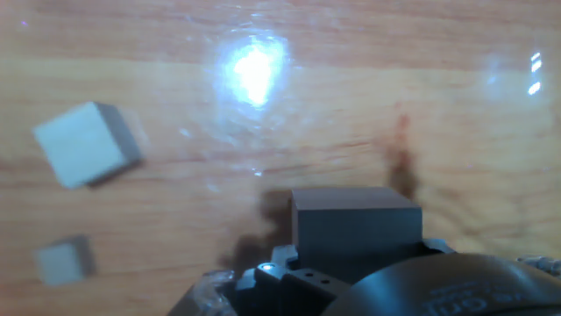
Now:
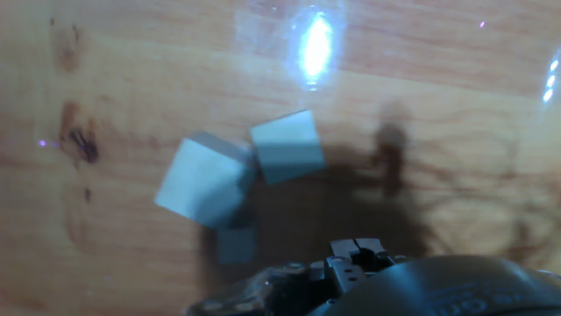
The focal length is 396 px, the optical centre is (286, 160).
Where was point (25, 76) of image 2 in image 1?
out of view
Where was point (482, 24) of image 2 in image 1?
out of view
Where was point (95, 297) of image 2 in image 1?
out of view
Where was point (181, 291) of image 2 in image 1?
out of view
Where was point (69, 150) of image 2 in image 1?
out of view
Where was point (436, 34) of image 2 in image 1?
[237, 14]
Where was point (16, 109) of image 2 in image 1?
out of view
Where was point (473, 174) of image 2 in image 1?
[305, 150]
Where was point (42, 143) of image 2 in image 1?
out of view
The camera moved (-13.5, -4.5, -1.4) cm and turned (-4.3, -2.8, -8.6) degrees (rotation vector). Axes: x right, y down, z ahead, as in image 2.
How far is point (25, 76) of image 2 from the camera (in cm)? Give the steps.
In image 1: out of view, so can't triangulate
Estimated depth ≈ 35.2 cm
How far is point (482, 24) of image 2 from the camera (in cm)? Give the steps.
In image 1: out of view, so can't triangulate
Estimated depth ≈ 34.5 cm
